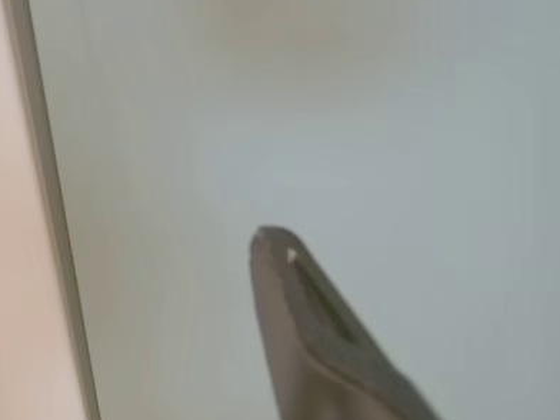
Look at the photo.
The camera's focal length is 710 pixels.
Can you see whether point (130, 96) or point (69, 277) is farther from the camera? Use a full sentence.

Depth comparison of point (130, 96) and point (69, 277): the farther is point (69, 277).

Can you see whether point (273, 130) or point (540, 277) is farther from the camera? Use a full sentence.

Depth comparison of point (273, 130) and point (540, 277): the farther is point (540, 277).

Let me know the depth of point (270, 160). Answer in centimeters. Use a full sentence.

Point (270, 160) is at a depth of 39.0 cm.

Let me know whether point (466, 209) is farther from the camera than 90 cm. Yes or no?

no

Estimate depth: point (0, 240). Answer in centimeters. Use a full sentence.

The camera is separated from point (0, 240) by 40.4 cm.

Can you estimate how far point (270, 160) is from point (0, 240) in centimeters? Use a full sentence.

Going straight from point (0, 240) to point (270, 160) covers 16.9 cm.

